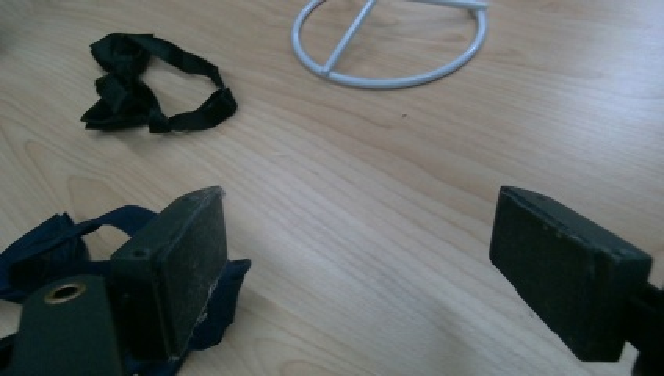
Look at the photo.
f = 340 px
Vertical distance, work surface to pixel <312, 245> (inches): 0.0
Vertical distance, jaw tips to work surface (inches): 1.9
